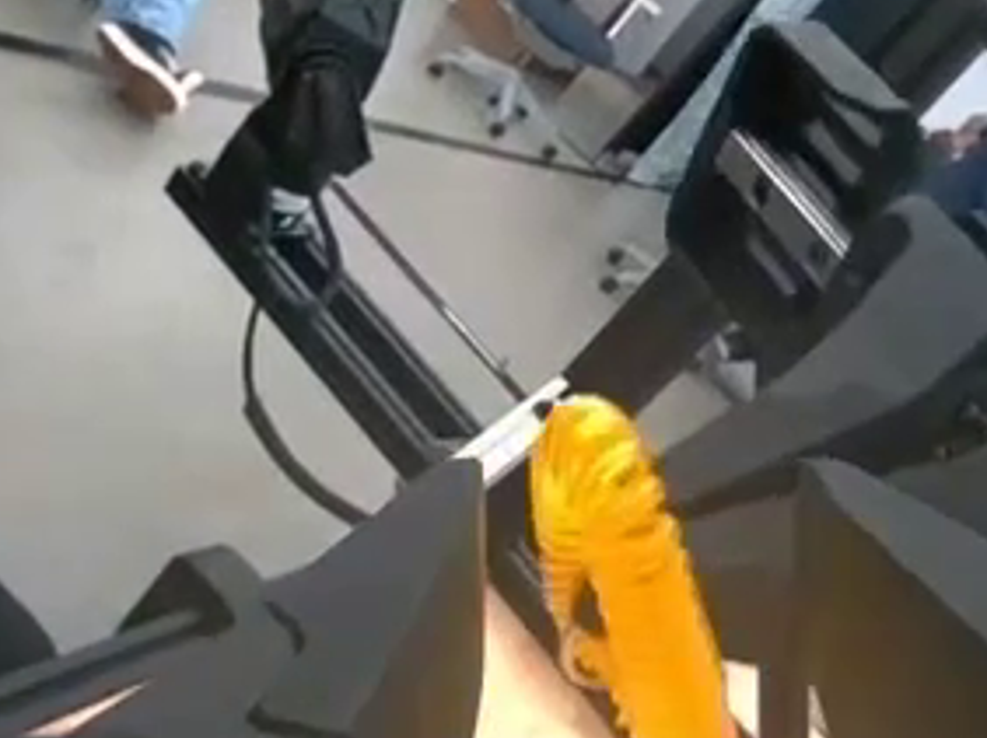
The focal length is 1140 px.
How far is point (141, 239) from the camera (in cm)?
230.2
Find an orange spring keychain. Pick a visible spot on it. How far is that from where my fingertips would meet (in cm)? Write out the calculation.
Where the fingertips would meet: at (652, 509), depth: about 10.9 cm
Orange spring keychain: at (610, 550), depth: about 13.2 cm
Forward = object depth - fingertip depth = 13.2 - 10.9 = 2.3 cm
Right of the fingertips: about -0.3 cm
Down from the fingertips: about 0.9 cm
Total distance = sqrt(forward^2 + right^2 + down^2) = sqrt(2.3^2 + (-0.3)^2 + 0.9^2) = 2.5 cm
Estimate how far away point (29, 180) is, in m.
2.200
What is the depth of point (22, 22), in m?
2.669
